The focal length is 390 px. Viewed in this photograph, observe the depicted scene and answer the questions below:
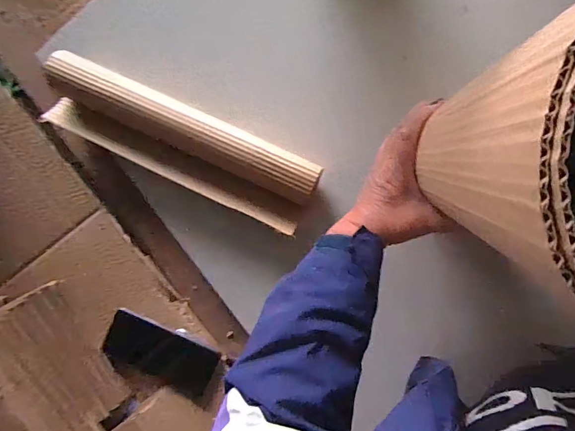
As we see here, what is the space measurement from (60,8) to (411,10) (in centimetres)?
51.1

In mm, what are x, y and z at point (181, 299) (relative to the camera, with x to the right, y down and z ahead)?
(-158, 128, 621)

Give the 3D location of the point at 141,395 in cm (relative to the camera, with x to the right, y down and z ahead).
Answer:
(-21.8, 27.4, 63.1)

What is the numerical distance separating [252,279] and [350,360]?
33.3cm

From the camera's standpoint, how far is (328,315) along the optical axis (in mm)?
358

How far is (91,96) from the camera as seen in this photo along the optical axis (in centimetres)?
55.7

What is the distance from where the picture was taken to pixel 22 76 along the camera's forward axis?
0.632 meters

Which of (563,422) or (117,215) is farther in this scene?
(117,215)

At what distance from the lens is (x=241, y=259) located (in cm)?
66.6

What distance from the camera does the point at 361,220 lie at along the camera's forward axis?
1.284 ft

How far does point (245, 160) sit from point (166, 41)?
219 mm

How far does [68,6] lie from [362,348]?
63.2 cm

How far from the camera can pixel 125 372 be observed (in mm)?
619

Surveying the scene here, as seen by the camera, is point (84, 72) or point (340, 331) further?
point (84, 72)

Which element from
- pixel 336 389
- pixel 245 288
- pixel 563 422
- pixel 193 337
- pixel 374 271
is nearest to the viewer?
pixel 563 422

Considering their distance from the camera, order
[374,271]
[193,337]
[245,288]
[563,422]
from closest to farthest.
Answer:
[563,422] < [374,271] < [193,337] < [245,288]

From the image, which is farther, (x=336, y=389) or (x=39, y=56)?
(x=39, y=56)

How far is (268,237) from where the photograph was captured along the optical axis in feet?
2.247

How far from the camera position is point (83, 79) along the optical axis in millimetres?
555

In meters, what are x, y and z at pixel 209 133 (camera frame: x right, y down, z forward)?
(-0.100, -0.108, 0.527)

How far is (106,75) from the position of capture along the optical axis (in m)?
0.561

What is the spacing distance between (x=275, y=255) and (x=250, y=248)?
4.4 centimetres

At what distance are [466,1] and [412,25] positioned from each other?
73 mm
